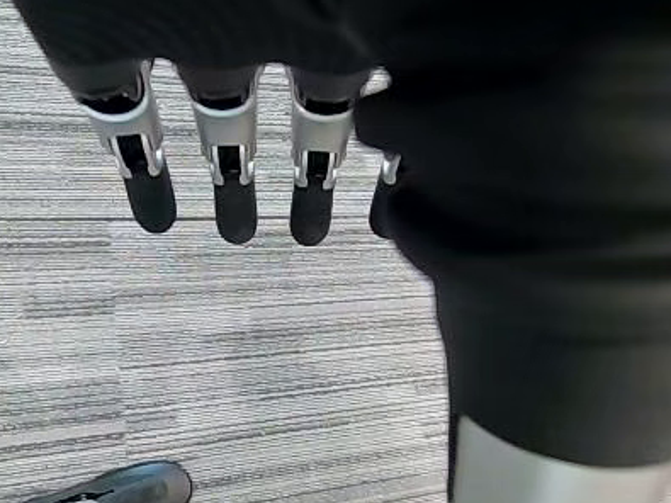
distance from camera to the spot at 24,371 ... 56cm
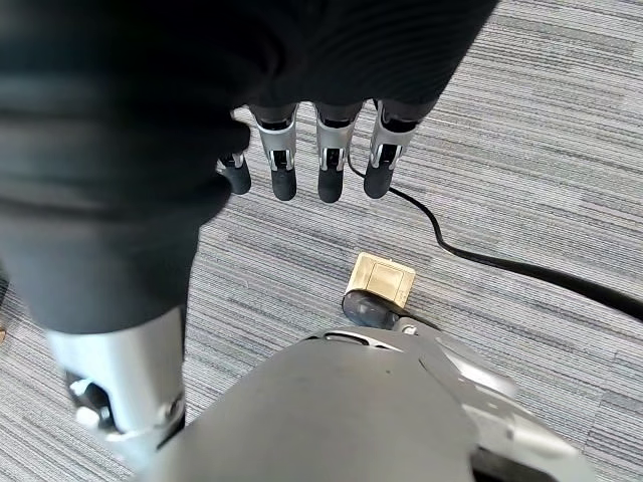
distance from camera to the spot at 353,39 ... 7cm
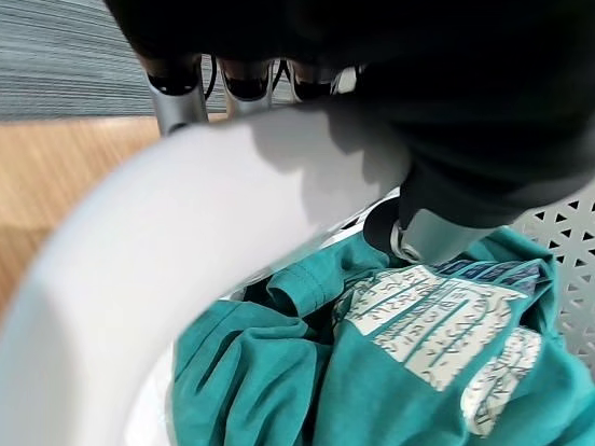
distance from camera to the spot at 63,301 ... 5cm
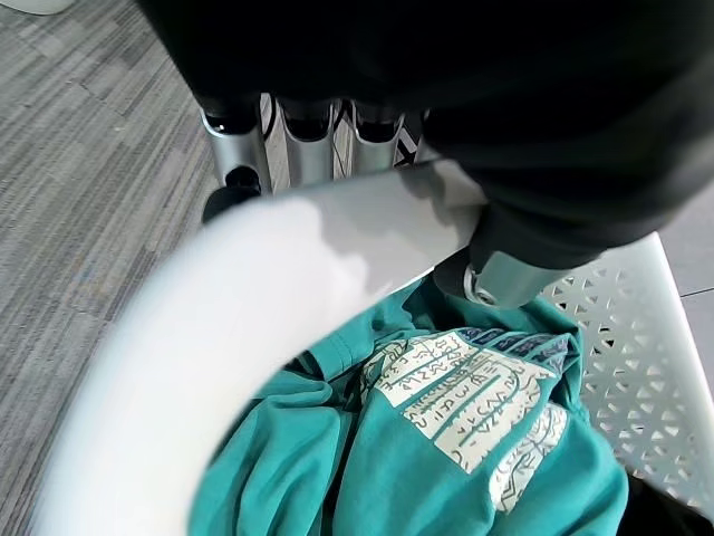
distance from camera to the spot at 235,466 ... 14cm
